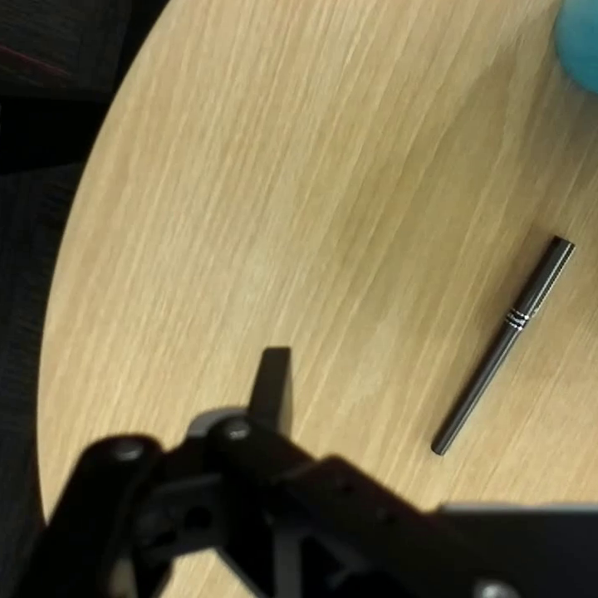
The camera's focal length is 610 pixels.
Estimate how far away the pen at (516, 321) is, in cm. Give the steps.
Physical size: about 13.4 cm
Edges: (436, 453), (567, 239)
Size in pixels = sqrt((567 - 436)^2 + (453 - 239)^2) = 251 px
Depth = focal length * physical size / size in pixels = 610 * 13.4 / 251 = 32.6 cm
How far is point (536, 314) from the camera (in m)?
0.319
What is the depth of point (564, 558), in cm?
8.6
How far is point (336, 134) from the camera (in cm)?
30.0
